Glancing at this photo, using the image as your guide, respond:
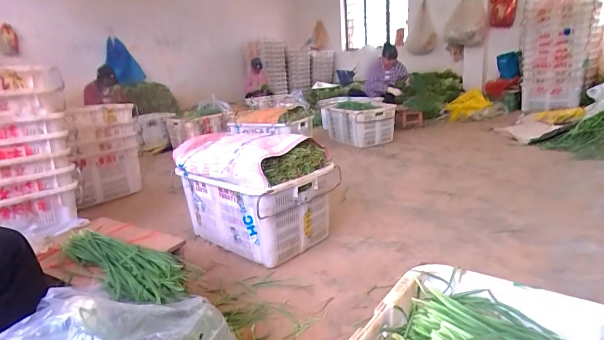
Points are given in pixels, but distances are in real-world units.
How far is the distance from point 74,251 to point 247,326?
23.34 inches

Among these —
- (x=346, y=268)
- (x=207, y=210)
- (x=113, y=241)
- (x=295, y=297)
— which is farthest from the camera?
(x=207, y=210)

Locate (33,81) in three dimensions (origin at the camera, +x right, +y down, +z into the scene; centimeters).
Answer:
(-120.2, -39.8, 164.4)

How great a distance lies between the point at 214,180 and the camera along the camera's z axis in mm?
1584

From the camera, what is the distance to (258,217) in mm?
1425

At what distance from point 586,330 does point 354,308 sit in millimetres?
720

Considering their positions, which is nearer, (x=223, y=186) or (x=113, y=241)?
(x=113, y=241)

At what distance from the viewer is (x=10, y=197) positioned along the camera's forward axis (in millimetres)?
1597

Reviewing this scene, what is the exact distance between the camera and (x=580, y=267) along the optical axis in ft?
4.568

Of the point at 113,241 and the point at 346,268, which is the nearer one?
the point at 113,241

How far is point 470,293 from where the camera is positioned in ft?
2.375

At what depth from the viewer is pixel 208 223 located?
1812 millimetres

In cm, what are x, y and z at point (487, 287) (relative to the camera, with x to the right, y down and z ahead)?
(36.1, 22.9, 71.4)

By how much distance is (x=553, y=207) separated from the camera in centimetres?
184.4

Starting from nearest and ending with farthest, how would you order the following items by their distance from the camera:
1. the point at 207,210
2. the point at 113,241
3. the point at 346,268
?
1. the point at 113,241
2. the point at 346,268
3. the point at 207,210

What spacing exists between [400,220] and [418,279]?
1143 millimetres

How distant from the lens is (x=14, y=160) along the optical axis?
5.291ft

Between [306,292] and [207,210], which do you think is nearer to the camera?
[306,292]

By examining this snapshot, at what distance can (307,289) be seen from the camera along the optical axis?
1393 mm

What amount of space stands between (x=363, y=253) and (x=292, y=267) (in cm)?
32.6

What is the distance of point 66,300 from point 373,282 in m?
1.016

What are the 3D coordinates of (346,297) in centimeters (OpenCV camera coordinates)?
(16.0, 45.9, 131.8)

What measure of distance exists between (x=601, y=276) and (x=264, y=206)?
4.157ft
